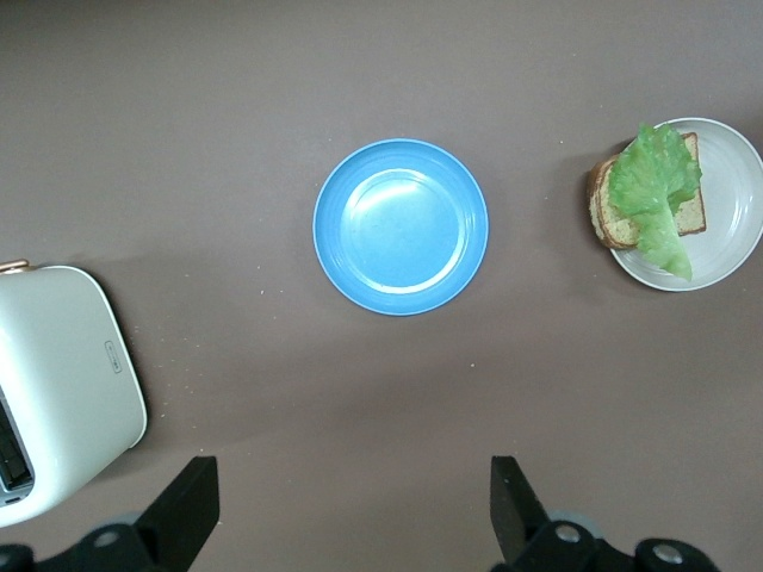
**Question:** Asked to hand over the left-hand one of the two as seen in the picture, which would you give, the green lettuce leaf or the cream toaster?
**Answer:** The cream toaster.

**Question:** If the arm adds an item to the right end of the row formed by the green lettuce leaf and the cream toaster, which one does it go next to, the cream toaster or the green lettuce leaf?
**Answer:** The green lettuce leaf.

